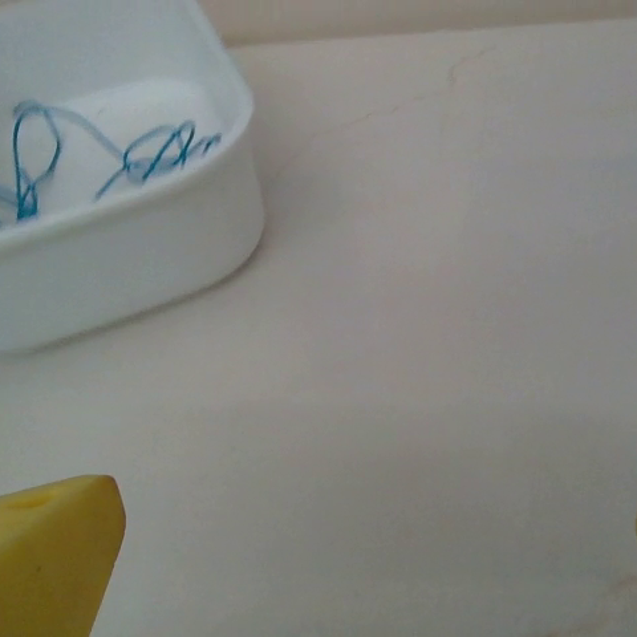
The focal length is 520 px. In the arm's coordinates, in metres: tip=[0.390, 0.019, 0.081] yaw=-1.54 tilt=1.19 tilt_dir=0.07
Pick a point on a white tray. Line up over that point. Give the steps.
White tray: at (151, 266)
Spot straight below the gripper: (400, 600)
Offset right in the image: about -0.093 m
Offset up in the image: about 0.112 m
Image right, in the arm's axes = (cos(yaw), sin(yaw)) = (cos(-1.54), sin(-1.54)) = (0.031, -1.000)
Image up, in the arm's axes = (-sin(yaw), cos(yaw)) = (1.000, 0.031)
Move = offset right * image right + offset up * image up = -0.093 * (0.031, -1.000) + 0.112 * (1.000, 0.031) = (0.109, 0.096) m
Target = tip + move = (0.390, 0.019) + (0.109, 0.096) = (0.499, 0.115) m
Length of the move = sqrt(0.109^2 + 0.096^2) = 0.145 m
Lined up before moving (within 0.02 m)? 0.145 >= 0.02, so no
